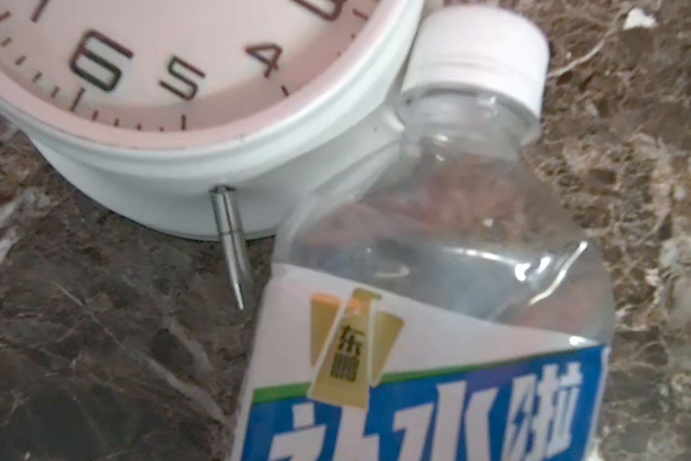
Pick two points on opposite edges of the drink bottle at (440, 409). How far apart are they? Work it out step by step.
Real span ≈ 5.9 cm
Opposite edges: (248, 372), (590, 438)
Span in the image = √((590 - 248)² + (438 - 372)²) = 348 px
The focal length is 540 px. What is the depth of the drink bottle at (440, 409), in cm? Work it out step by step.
Distance from the camera = focal length × real span / span in the image = 540 × 5.9 / 348 = 9.2 cm
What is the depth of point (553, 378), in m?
0.09
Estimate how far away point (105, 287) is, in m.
0.15
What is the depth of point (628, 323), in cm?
15.1
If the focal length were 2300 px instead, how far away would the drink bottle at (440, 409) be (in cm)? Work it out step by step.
Distance from the camera = focal length × real span / span in the image = 2300 × 5.9 / 348 = 39.0 cm
